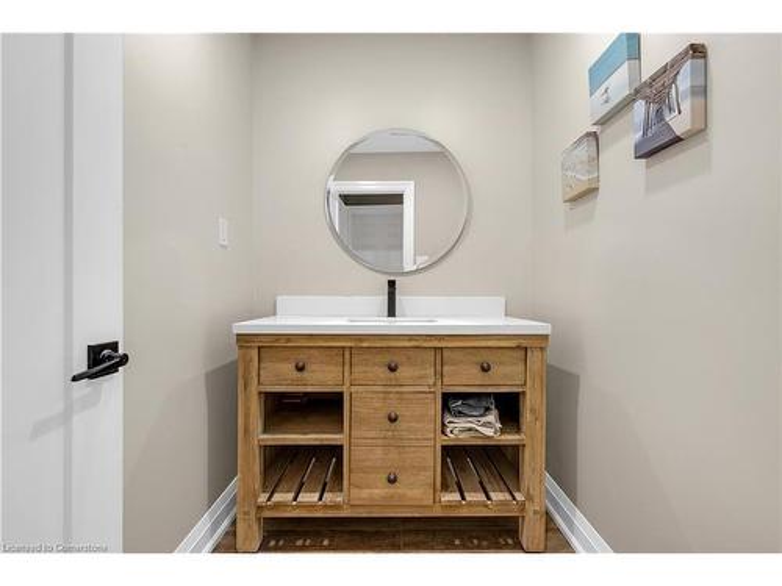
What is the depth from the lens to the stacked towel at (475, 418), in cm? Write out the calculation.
Edges: (442, 415), (499, 415)
Physical size across the view ≈ 21.6 cm
Size in the image = 499 - 442 = 57 px
Focal length ≈ 380 px
Distance from the camera = focal length · physical size / size in the image = 380 · 21.6 / 57 = 144.0 cm
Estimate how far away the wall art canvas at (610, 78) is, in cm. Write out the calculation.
Edges: (637, 33), (593, 124)
Physical size across the view ≈ 32.3 cm
Size in the image = √((637 - 593)² + (124 - 33)²) = 101 px
Distance from the camera = focal length · physical size / size in the image = 380 · 32.3 / 101 = 121.5 cm
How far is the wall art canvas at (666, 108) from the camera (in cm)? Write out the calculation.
Edges: (704, 44), (635, 158)
Physical size across the view ≈ 33.9 cm
Size in the image = √((704 - 635)² + (158 - 44)²) = 133 px
Distance from the camera = focal length · physical size / size in the image = 380 · 33.9 / 133 = 96.9 cm
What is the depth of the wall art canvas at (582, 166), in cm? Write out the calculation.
Edges: (581, 134), (581, 198)
Physical size across the view ≈ 24.4 cm
Size in the image = 198 - 134 = 64 px
Distance from the camera = focal length · physical size / size in the image = 380 · 24.4 / 64 = 144.9 cm
